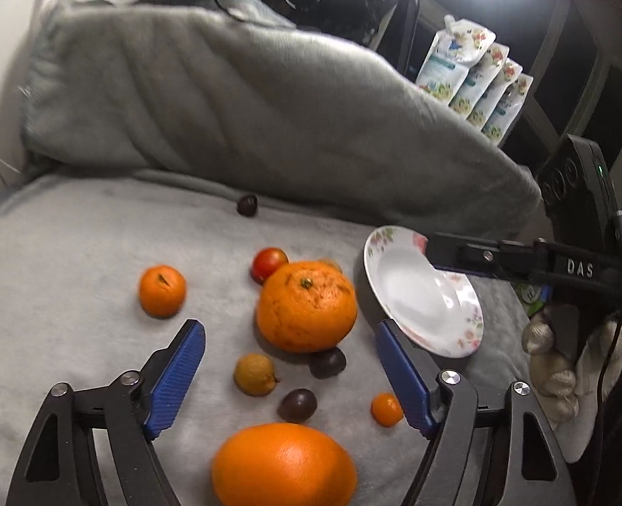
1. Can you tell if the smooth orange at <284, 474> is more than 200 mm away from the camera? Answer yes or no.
No
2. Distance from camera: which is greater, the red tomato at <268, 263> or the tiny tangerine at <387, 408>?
The red tomato
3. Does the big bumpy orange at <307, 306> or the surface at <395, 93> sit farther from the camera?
The surface at <395, 93>
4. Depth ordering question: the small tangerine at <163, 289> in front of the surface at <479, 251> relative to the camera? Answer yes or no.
No
